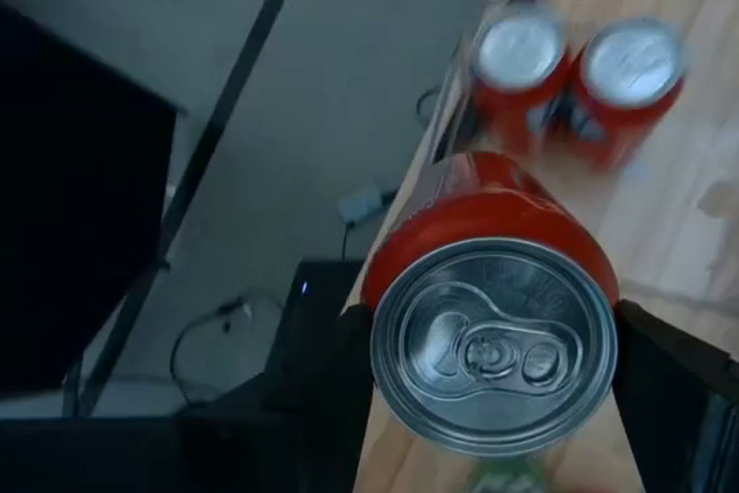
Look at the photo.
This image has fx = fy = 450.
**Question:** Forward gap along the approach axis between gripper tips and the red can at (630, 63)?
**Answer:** 0.171 metres in the pointing direction.

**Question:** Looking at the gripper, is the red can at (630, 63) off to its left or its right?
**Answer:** Hmm, right.

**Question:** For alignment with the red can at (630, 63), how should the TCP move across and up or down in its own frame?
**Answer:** You'd move 0.097 metres right and 0.070 metres up.

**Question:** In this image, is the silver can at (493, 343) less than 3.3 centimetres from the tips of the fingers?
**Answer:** Yes.

